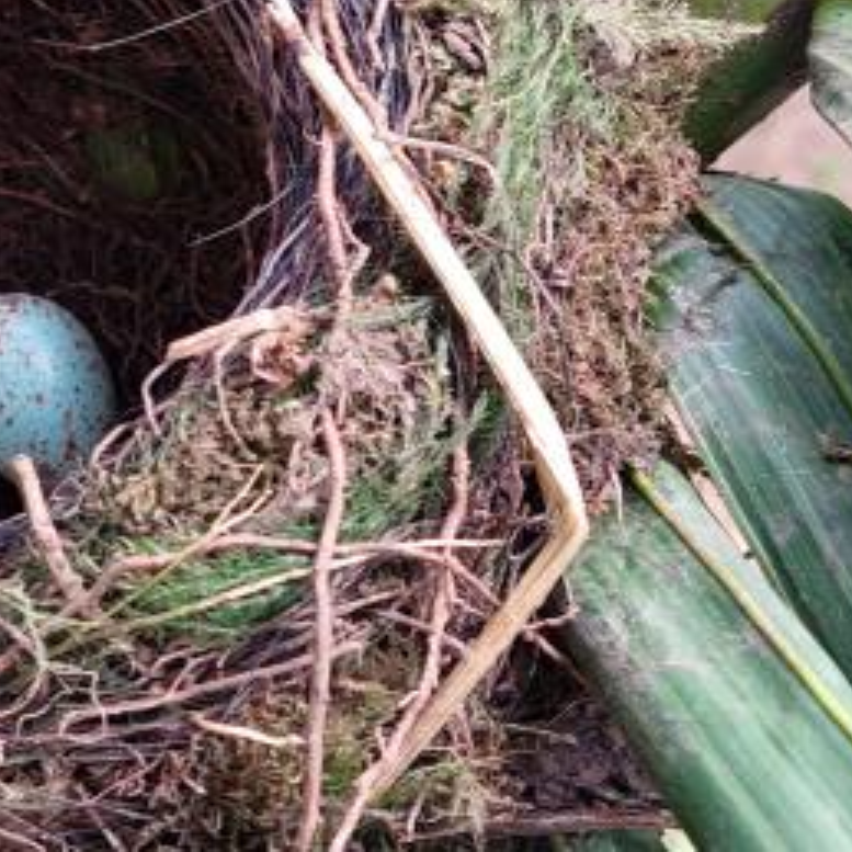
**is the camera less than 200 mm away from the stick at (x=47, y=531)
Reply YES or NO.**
NO.

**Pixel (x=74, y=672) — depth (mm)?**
327 mm.

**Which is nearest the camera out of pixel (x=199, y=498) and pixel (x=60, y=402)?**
Pixel (x=199, y=498).

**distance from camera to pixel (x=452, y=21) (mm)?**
344 mm.

